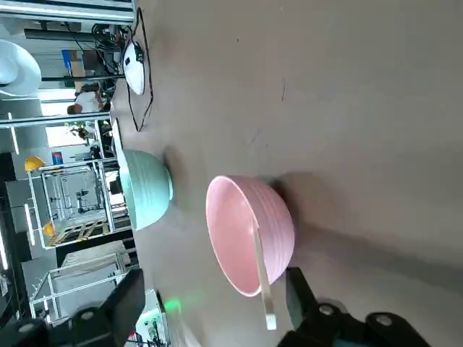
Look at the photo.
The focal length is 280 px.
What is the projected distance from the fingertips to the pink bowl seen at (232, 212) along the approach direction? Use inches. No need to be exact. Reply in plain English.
The pink bowl seen at (232, 212) lies ahead of the gripper tips, along the gripper axis, by 7 inches.
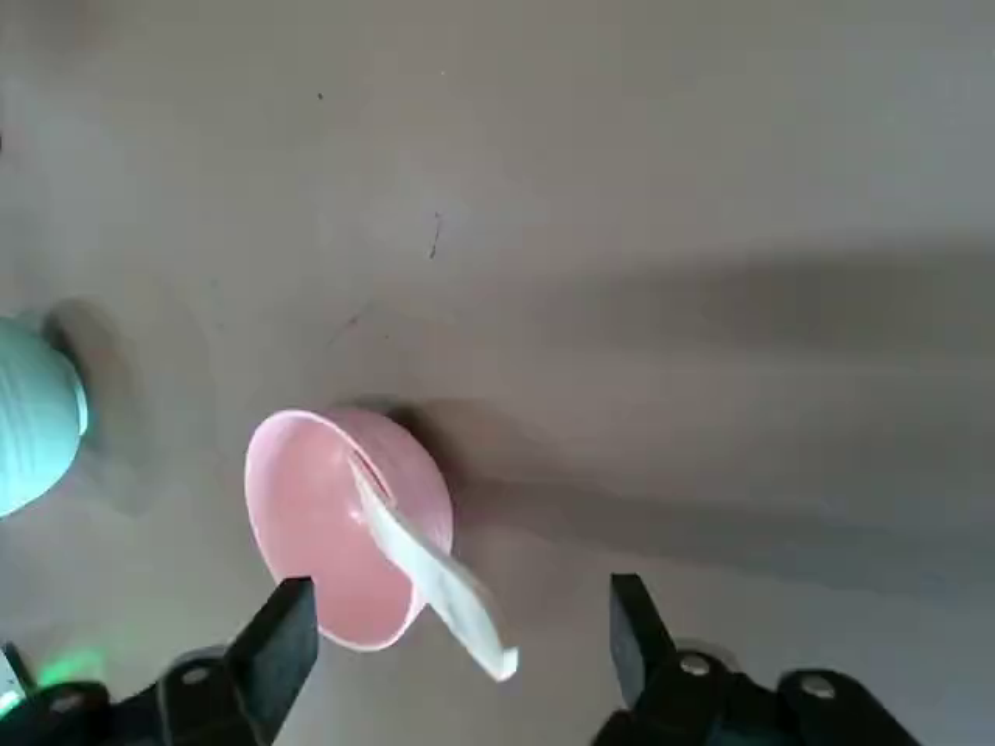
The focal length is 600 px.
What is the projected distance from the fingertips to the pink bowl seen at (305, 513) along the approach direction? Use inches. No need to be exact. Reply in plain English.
The pink bowl seen at (305, 513) lies ahead of the gripper tips, along the gripper axis, by 7 inches.
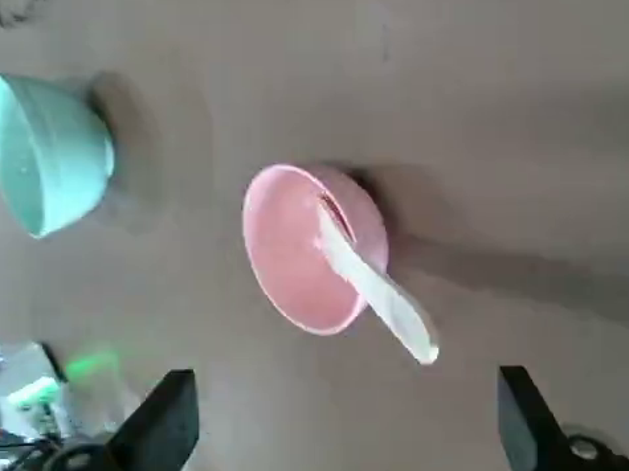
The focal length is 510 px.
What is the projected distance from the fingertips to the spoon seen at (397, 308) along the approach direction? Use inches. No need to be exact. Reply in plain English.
The spoon seen at (397, 308) lies ahead of the gripper tips, along the gripper axis, by 3 inches.
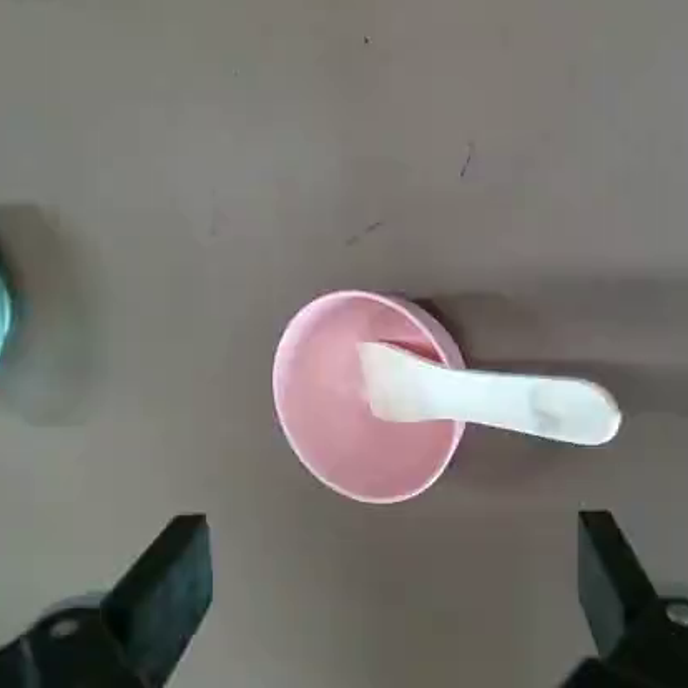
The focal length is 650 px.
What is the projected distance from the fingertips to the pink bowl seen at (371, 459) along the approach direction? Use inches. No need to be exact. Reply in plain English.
The pink bowl seen at (371, 459) lies ahead of the gripper tips, along the gripper axis, by 9 inches.
